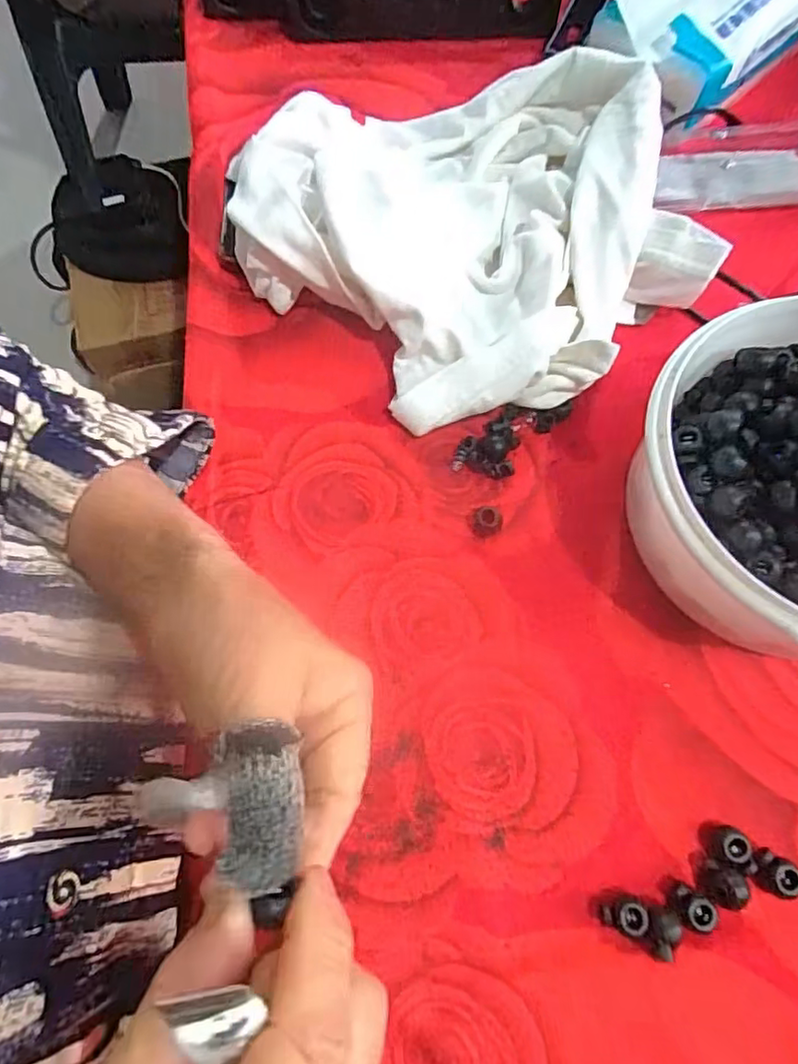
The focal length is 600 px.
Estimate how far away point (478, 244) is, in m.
0.32
